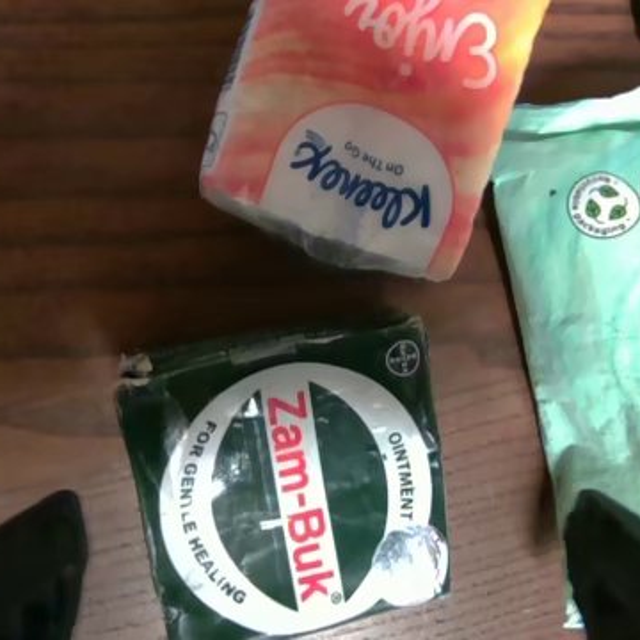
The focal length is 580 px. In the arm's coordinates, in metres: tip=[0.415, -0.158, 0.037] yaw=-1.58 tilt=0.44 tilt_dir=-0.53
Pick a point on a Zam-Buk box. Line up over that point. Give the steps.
Zam-Buk box: at (280, 480)
Spot straight below the gripper: (294, 483)
Offset right in the picture ~ -0.003 m
Offset up in the picture ~ 0.001 m
Picture right, in the arm's axes = (cos(yaw), sin(yaw)) = (cos(-1.58), sin(-1.58)) = (-0.009, -1.000)
Picture up, in the arm's axes = (-sin(yaw), cos(yaw)) = (1.000, -0.009)
Move = offset right * picture right + offset up * picture up = -0.003 * (-0.009, -1.000) + 0.001 * (1.000, -0.009) = (0.001, 0.003) m
Goal = tip + move = (0.415, -0.158) + (0.001, 0.003) = (0.416, -0.155) m
Distance to move = sqrt(0.001**2 + 0.003**2) = 0.003 m
Lined up before moving (within 0.02 m)? 0.003 < 0.02, so yes
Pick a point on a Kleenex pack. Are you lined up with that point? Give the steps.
Kleenex pack: at (368, 123)
Spot straight below the gripper: (294, 483)
Offset right in the picture ~ 0.011 m
Offset up in the picture ~ 0.068 m
Picture right, in the arm's axes = (cos(yaw), sin(yaw)) = (cos(-1.58), sin(-1.58)) = (-0.009, -1.000)
Picture up, in the arm's axes = (-sin(yaw), cos(yaw)) = (1.000, -0.009)
Move = offset right * picture right + offset up * picture up = 0.011 * (-0.009, -1.000) + 0.068 * (1.000, -0.009) = (0.068, -0.012) m
Goal = tip + move = (0.415, -0.158) + (0.068, -0.012) = (0.483, -0.170) m
Distance to move = sqrt(0.068**2 + (-0.012)**2) = 0.069 m
Lined up (within 0.02 m)? 0.069 >= 0.02, so no
